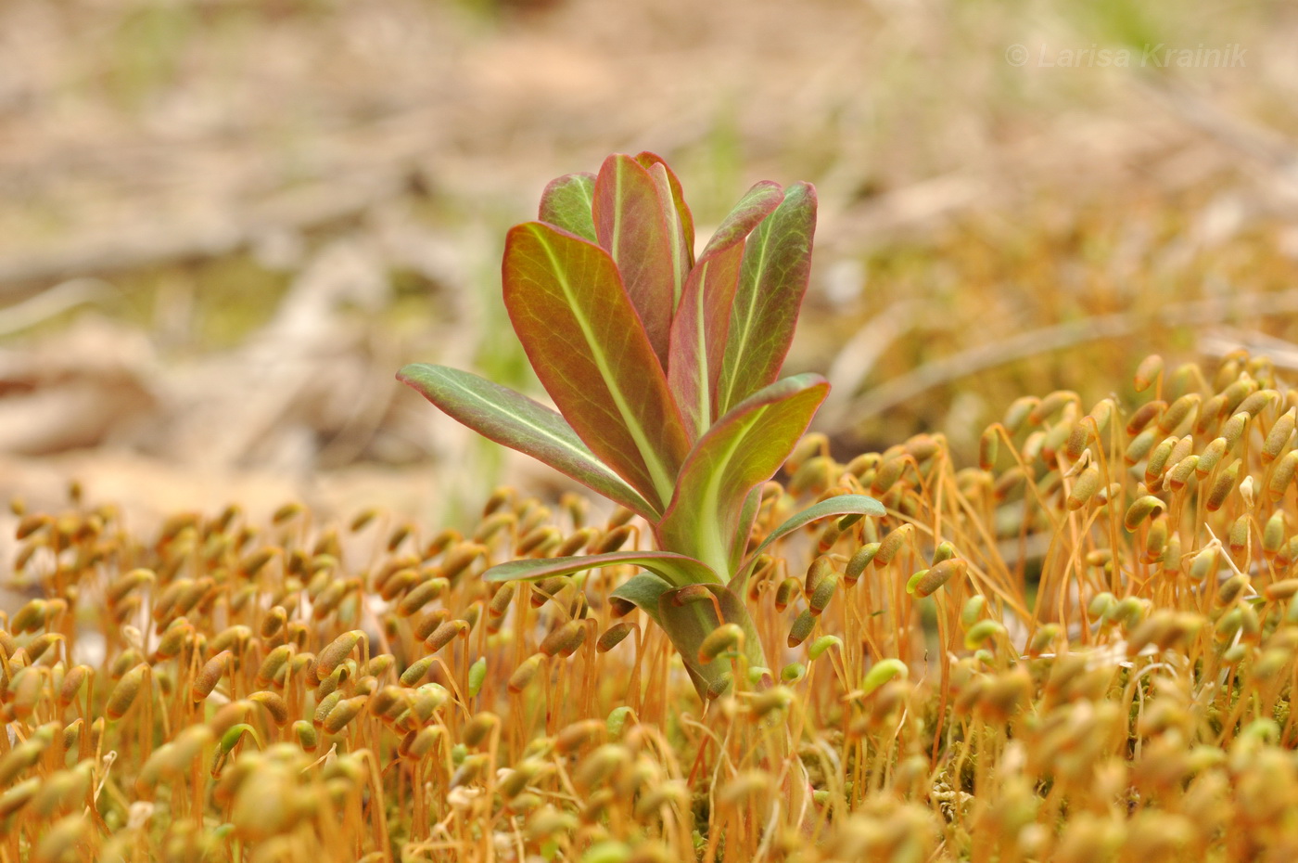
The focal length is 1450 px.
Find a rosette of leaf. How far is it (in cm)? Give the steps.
Location: (655, 379)
Edge pixels: (625, 158), (706, 691)
Apparent span = sqrt((706 - 625)^2 + (691 - 158)^2) = 539 px
Physical span ≈ 3.9 cm
Depth = focal length * physical span / apparent span = 1450 * 3.9 / 539 = 10.5 cm
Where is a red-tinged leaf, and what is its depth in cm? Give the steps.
Location: (594, 355)
Edge pixels: (525, 225), (670, 495)
Apparent span = sqrt((670 - 525)^2 + (495 - 225)^2) = 306 px
Physical span ≈ 2.2 cm
Depth = focal length * physical span / apparent span = 1450 * 2.2 / 306 = 10.4 cm
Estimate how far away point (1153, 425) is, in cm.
11.8
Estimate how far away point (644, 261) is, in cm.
10.6
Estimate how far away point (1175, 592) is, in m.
0.113
